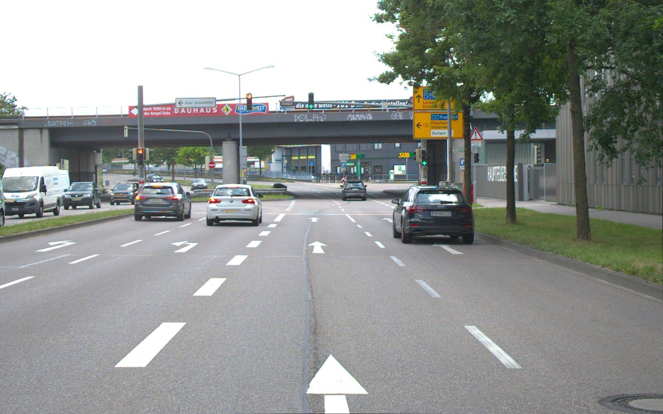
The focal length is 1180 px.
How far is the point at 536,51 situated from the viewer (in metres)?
27.6

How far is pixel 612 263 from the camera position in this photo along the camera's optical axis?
1959 cm

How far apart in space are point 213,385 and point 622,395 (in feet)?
9.86

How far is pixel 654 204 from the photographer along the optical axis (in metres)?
45.8

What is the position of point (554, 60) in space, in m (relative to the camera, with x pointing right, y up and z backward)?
(5.71, 3.59, -29.96)

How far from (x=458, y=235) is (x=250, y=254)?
6.14m

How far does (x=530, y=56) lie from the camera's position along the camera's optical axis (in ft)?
96.3

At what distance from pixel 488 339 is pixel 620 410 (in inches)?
143

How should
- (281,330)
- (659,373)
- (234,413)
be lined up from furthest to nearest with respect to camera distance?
(281,330)
(659,373)
(234,413)

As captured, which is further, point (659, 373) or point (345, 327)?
point (345, 327)

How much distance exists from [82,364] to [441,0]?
17922 millimetres

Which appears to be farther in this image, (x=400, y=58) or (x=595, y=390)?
(x=400, y=58)

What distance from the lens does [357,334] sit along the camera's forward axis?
1194 centimetres

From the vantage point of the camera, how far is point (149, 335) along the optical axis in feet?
38.2

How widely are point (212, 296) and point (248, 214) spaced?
24.3 m

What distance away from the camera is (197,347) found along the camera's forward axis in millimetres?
10762

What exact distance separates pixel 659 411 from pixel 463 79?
34633mm

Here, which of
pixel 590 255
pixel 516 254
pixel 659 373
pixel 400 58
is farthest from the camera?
pixel 400 58

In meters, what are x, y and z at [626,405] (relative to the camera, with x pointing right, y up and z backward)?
(2.06, -1.40, -8.20)

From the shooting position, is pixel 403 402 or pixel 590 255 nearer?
pixel 403 402

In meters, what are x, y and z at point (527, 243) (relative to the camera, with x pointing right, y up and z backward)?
(4.54, -0.92, -27.05)

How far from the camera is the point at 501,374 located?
31.1ft

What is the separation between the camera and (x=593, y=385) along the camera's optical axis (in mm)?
8948
